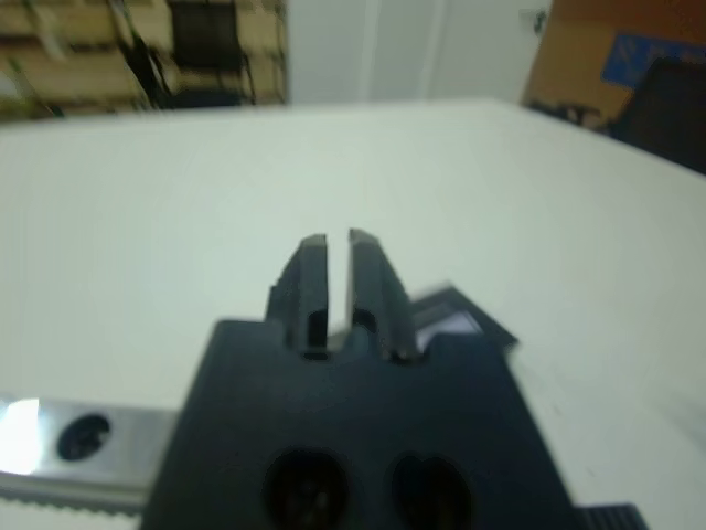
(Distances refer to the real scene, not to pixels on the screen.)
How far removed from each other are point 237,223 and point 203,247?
0.04m

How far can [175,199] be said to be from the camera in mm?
333

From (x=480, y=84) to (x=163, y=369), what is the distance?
2.86 metres

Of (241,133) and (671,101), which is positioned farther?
(671,101)

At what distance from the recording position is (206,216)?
0.31m

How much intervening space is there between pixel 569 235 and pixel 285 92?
9.841ft

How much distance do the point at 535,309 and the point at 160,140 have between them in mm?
510

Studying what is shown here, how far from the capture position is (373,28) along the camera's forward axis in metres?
2.59

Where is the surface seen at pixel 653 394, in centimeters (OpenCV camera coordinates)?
(18.6, 7.5, 18.5)

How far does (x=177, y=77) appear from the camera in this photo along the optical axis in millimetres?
2355

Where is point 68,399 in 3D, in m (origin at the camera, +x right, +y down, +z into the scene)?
(-0.136, 0.067, 0.162)

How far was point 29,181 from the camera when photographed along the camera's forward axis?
0.35 meters

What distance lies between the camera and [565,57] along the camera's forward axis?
1.82 meters

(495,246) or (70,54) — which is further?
(70,54)

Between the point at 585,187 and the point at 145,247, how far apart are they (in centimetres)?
52.2

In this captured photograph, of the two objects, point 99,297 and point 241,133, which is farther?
point 241,133

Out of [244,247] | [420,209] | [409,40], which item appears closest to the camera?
[244,247]

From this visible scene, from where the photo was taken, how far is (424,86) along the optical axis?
113.04 inches

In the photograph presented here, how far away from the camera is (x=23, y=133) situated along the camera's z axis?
1.560ft

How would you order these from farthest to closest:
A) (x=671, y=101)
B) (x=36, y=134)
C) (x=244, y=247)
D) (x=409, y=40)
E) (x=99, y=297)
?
(x=409, y=40) > (x=671, y=101) > (x=36, y=134) > (x=244, y=247) > (x=99, y=297)

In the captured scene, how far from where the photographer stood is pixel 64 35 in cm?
209.6

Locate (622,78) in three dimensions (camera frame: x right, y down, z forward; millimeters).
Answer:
(1455, -959, 1604)

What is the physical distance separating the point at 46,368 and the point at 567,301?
342 millimetres
